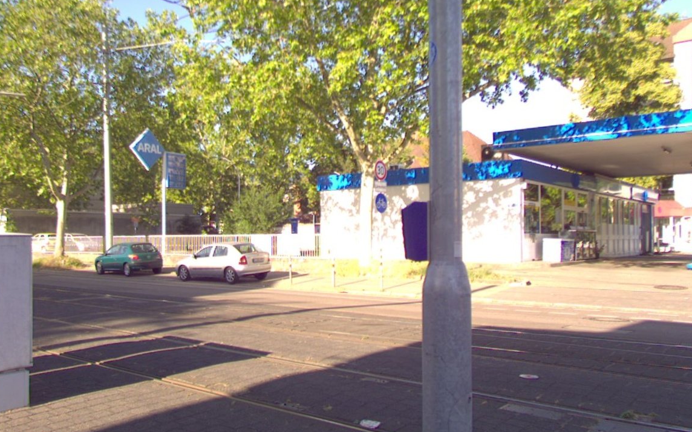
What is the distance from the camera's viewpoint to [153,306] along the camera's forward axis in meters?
11.8

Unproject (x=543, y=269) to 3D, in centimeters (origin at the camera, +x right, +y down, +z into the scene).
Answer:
(685, 185, 2197)

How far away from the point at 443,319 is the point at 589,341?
275 centimetres

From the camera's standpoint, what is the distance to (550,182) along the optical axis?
85.6 feet

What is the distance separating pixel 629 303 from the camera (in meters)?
14.4

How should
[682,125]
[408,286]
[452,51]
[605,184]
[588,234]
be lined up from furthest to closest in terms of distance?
[605,184]
[588,234]
[682,125]
[408,286]
[452,51]

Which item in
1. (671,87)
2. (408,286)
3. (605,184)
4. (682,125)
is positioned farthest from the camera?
(671,87)

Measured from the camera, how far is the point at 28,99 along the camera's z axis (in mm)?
29080

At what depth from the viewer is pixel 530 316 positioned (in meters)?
11.5

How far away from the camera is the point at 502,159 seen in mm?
26034

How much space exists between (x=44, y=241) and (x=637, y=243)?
37.6 metres

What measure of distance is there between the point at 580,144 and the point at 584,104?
33985 millimetres

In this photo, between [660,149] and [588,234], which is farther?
[588,234]

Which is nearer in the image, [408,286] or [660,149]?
[408,286]

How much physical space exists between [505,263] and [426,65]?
22645 millimetres

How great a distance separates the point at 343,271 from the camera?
21790mm

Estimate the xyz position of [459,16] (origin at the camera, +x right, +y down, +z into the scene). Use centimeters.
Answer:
(35, -61, 197)

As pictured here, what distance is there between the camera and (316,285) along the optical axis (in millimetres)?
19760

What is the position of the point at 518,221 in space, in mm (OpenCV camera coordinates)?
(6450, 205, 23587)

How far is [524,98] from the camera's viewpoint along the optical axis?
70.1 feet

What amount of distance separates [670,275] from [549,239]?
517 cm

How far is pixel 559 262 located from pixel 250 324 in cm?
1775

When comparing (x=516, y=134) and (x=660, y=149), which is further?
(x=660, y=149)
